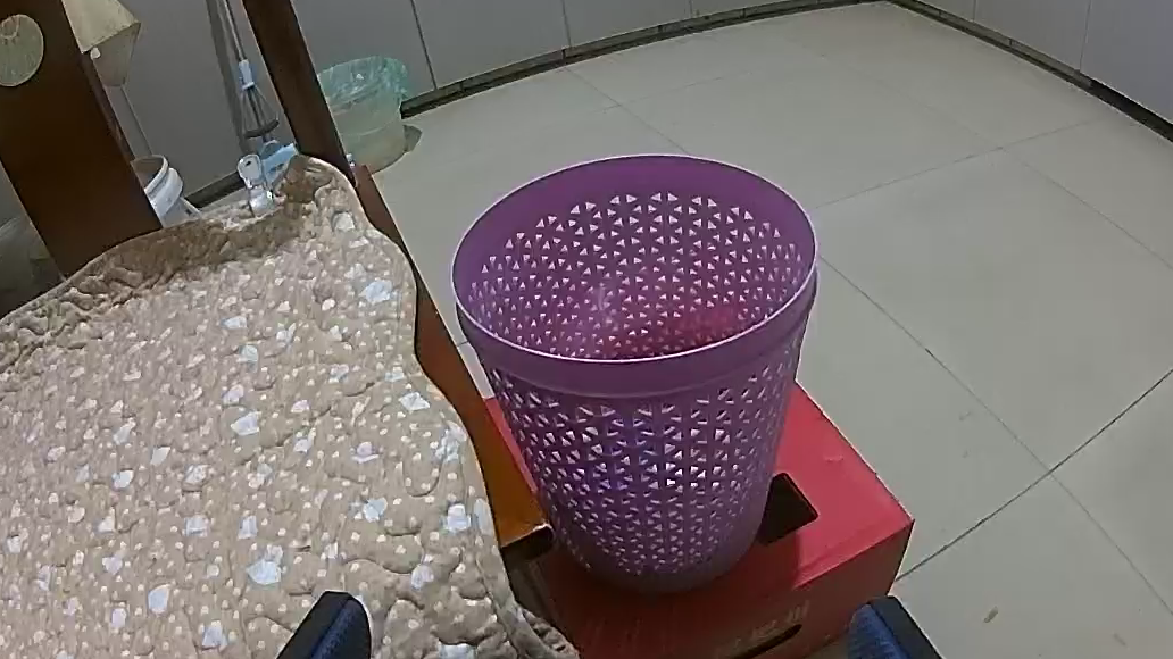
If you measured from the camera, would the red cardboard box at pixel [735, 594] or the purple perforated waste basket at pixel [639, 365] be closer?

The nearer one is the purple perforated waste basket.

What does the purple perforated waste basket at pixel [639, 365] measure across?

Somewhere near 185 mm.

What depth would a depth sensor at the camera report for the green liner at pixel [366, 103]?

1333 mm from the camera.

